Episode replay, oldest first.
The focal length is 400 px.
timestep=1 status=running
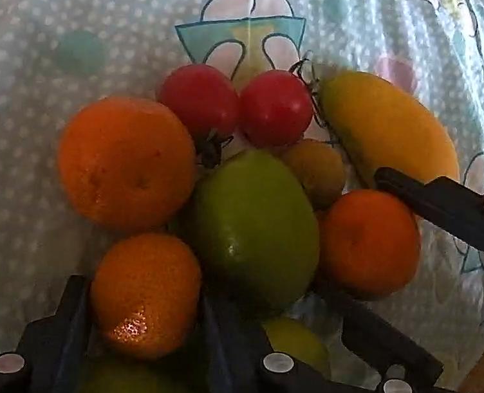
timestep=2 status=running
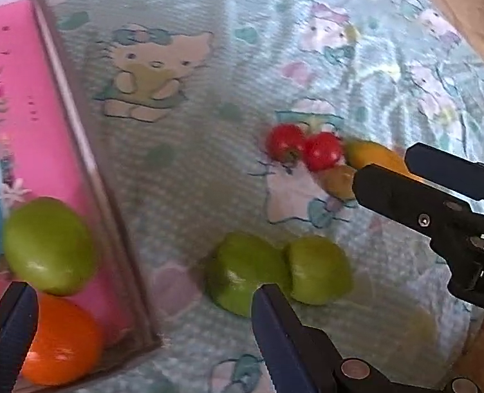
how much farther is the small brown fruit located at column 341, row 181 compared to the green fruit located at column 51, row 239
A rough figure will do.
13 cm
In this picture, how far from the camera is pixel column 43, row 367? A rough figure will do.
14 cm
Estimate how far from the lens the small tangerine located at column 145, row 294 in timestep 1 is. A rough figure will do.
10 cm
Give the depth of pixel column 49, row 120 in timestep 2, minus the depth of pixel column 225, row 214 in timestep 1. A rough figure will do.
12 cm
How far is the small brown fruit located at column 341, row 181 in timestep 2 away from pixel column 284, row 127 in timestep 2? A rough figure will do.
6 cm
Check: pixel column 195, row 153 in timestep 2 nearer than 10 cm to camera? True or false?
false
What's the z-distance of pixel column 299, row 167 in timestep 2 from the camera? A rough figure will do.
30 cm
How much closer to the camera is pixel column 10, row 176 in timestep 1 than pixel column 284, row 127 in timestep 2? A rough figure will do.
19 cm
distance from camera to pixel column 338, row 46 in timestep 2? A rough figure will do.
40 cm
